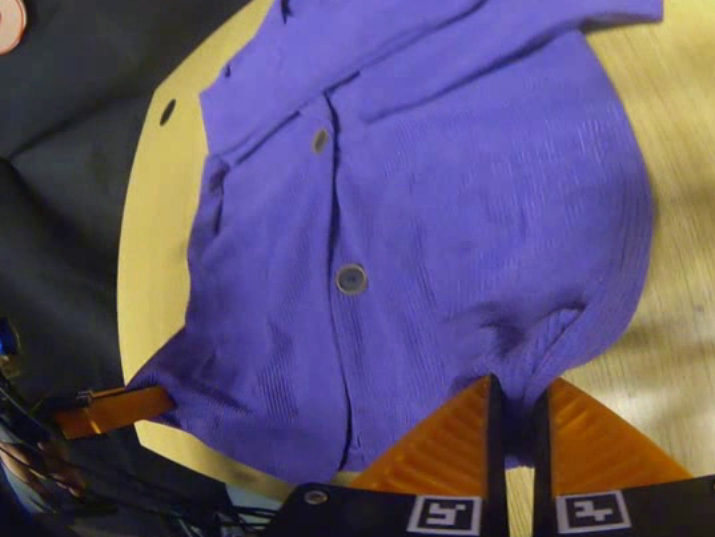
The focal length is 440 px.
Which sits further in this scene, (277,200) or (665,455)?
(277,200)

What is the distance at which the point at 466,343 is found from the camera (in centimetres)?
19.6

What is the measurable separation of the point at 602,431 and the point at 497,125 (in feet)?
0.608

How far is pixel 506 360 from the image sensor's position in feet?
0.506

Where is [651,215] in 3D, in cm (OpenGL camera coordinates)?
(12.9, 2.4, -15.5)

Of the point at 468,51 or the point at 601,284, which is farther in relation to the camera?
the point at 468,51

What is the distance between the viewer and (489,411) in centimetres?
12.4

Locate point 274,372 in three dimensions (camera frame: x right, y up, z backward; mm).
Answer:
(-62, -82, -292)

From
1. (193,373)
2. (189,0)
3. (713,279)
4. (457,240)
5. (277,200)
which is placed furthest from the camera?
(189,0)

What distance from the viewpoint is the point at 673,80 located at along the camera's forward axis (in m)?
0.159

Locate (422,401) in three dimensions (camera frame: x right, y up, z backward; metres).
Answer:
(0.030, -0.080, -0.215)

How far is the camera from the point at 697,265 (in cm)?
14.6

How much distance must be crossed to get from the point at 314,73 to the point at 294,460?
339 millimetres

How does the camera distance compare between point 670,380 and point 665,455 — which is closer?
point 665,455

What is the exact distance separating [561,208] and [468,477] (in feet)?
0.484

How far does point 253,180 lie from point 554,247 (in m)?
0.270

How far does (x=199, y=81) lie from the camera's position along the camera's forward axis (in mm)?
595

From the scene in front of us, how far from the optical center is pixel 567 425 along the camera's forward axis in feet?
0.345

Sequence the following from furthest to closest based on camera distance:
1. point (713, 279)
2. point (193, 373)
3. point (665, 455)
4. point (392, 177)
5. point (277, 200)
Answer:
point (193, 373) > point (277, 200) > point (392, 177) > point (713, 279) > point (665, 455)

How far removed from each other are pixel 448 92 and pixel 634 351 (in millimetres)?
201

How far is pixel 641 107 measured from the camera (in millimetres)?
171

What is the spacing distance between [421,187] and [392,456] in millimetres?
177

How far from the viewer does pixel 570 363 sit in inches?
5.69
